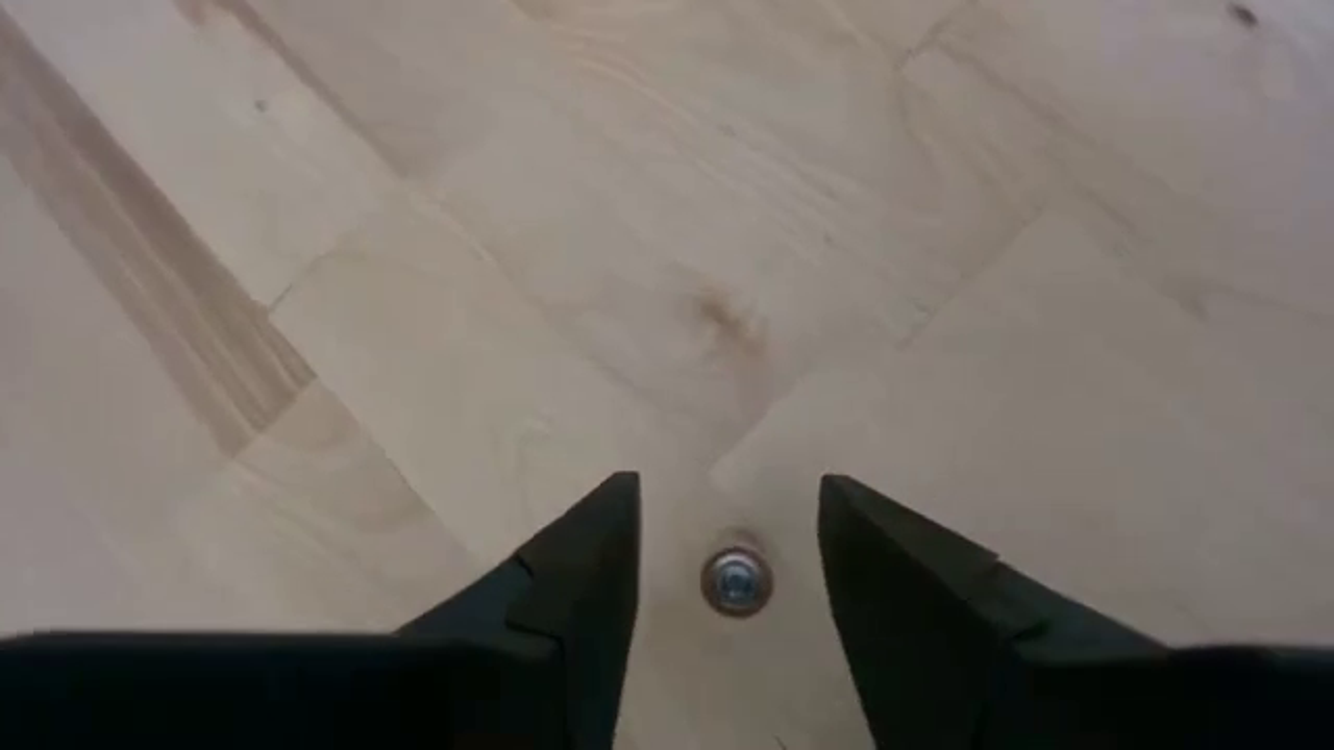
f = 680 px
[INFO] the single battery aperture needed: 1.4 cm
